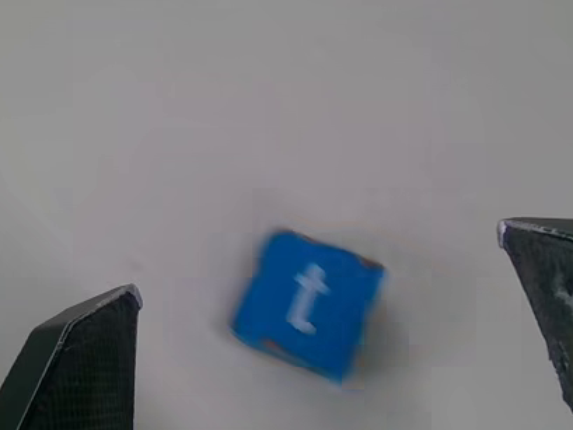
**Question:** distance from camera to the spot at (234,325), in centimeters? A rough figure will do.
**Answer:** 15 centimeters

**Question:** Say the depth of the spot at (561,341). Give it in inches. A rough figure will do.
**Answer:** 3 inches

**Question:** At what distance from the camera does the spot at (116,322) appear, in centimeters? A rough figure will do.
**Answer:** 9 centimeters

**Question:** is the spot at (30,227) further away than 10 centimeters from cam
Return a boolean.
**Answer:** true

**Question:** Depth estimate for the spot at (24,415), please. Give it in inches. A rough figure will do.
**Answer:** 2 inches

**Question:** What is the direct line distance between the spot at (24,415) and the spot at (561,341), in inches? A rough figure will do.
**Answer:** 3 inches

